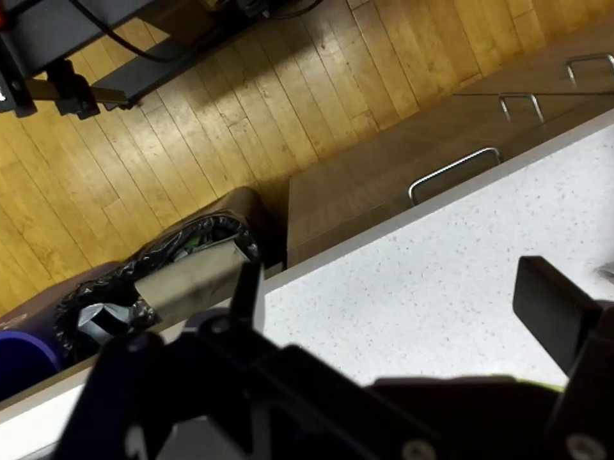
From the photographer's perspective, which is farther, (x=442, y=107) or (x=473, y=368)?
(x=442, y=107)

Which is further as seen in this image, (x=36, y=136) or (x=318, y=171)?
(x=36, y=136)

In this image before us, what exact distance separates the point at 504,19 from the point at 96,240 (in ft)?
3.803

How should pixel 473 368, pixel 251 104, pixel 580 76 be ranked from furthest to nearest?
pixel 251 104 → pixel 580 76 → pixel 473 368

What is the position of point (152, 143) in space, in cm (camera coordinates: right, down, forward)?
(-39.3, -22.0, 118.8)

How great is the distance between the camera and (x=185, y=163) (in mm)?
1196

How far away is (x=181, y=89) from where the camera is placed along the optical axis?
1155 millimetres

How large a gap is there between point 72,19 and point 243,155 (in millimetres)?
809

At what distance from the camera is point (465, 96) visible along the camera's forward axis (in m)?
1.006

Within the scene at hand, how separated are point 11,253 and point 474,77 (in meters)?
1.286

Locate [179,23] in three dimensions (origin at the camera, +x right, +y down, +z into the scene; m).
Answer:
(-0.231, -0.374, 0.846)

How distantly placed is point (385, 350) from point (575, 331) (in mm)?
309

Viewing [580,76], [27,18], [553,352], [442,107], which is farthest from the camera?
[442,107]

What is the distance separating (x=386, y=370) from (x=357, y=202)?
274 millimetres

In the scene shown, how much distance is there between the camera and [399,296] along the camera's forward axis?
1.354ft

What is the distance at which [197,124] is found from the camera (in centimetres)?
117.3

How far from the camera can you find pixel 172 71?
108.3 centimetres

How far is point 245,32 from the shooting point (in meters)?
1.113

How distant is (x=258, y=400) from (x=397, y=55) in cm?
114.4

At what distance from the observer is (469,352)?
0.427 metres

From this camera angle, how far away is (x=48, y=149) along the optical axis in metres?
1.196

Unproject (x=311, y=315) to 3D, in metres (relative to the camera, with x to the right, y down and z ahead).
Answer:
(0.004, 0.076, 0.417)

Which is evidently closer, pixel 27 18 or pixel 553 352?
pixel 553 352
